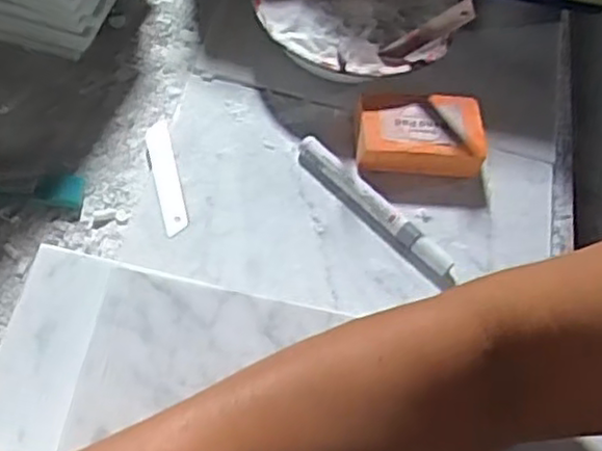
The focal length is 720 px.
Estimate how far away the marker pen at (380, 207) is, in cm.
52.9
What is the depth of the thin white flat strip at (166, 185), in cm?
54.5
